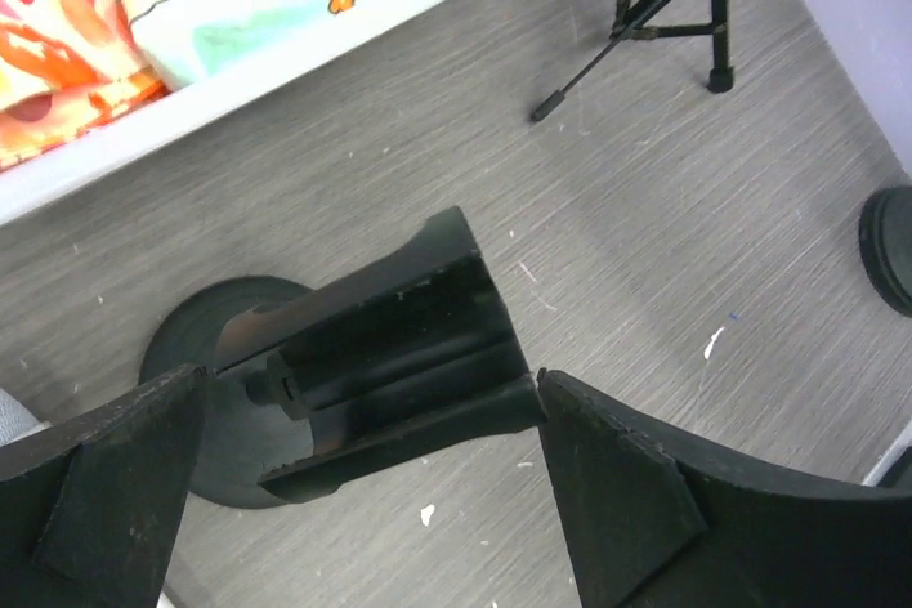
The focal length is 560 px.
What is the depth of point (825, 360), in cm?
40.7
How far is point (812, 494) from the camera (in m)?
0.061
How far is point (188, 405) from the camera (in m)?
0.136
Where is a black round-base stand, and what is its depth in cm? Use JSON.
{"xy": [893, 211], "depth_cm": 43.5}
